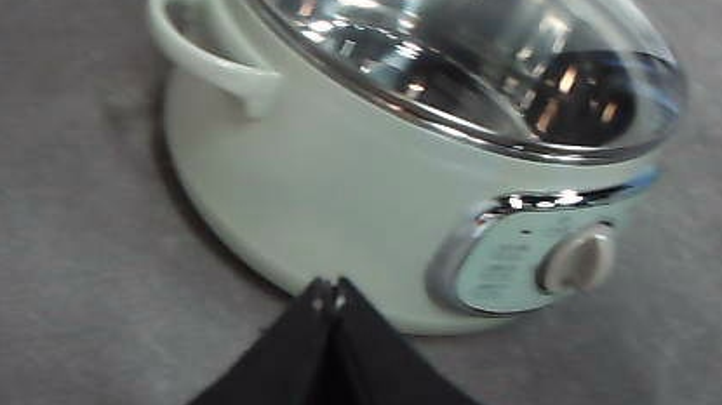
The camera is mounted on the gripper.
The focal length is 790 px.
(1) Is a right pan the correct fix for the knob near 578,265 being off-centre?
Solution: Yes
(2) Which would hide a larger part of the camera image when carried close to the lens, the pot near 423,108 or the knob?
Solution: The pot
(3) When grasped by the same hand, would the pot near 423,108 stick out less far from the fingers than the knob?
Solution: No
